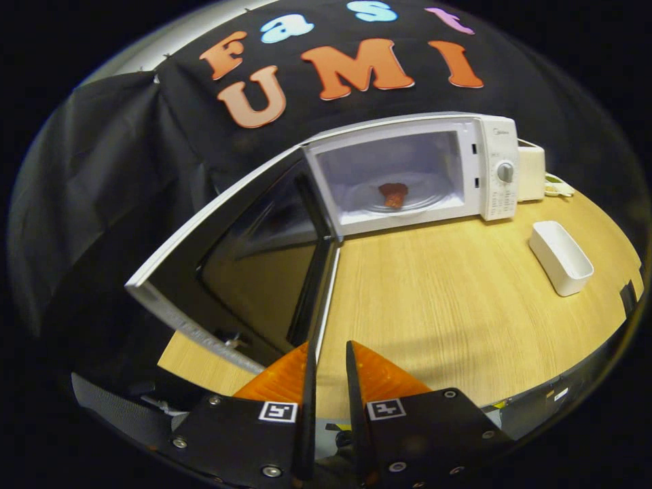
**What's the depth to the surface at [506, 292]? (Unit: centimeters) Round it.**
25 cm

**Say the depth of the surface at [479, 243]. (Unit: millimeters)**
353 mm

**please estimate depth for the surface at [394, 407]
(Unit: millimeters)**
60 mm

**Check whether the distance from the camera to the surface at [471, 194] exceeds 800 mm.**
no

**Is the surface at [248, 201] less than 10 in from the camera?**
yes

